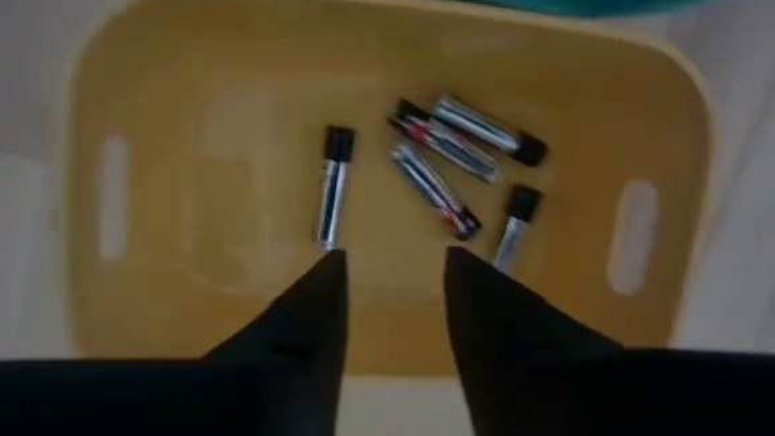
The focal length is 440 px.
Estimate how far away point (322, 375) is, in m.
0.071
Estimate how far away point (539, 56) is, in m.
0.117
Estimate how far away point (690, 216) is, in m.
0.109
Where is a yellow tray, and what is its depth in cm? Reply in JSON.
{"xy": [227, 64], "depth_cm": 14.9}
